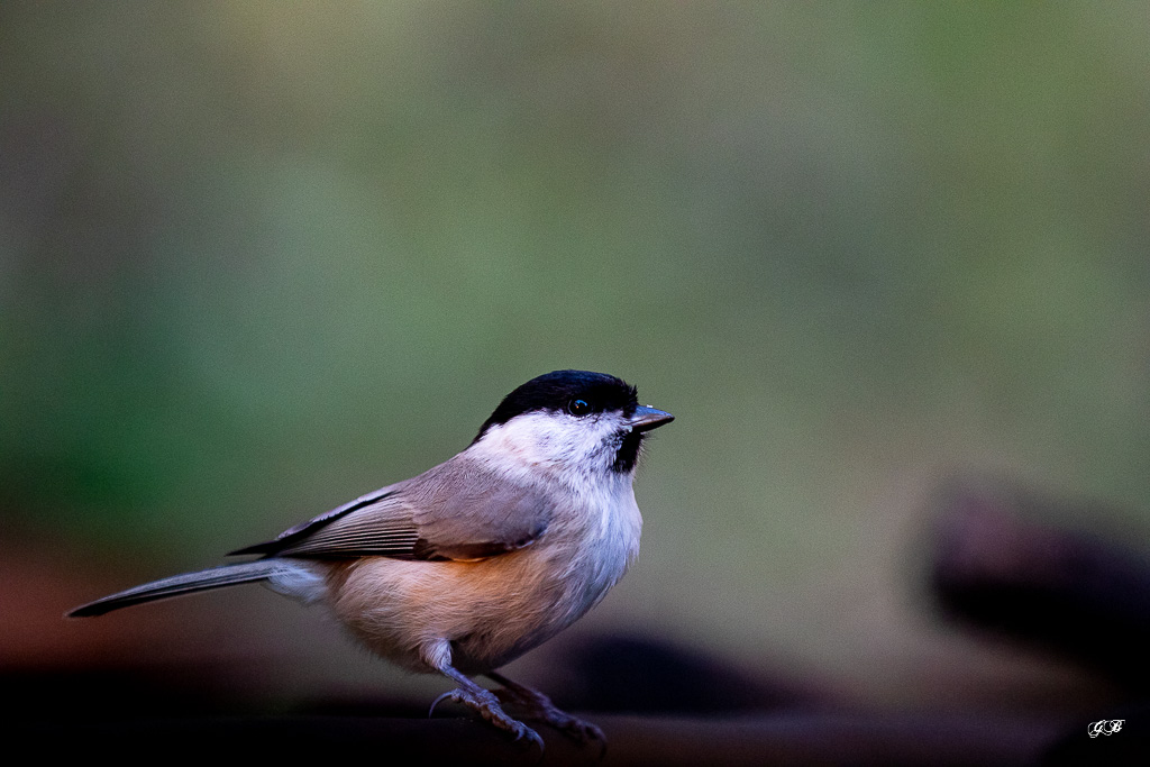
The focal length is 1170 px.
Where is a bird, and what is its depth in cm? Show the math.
Location: (472, 545)
Edge pixels: (66, 614), (669, 421)
Size in pixels = √((669 − 66)² + (614 − 421)²) = 633 px
Actual size ≈ 11.7 cm
Depth = focal length × actual size ÷ size in pixels = 1170 × 11.7 ÷ 633 = 21.6 cm
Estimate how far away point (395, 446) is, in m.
0.28
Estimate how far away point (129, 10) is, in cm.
28.5
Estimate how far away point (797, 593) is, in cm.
29.8
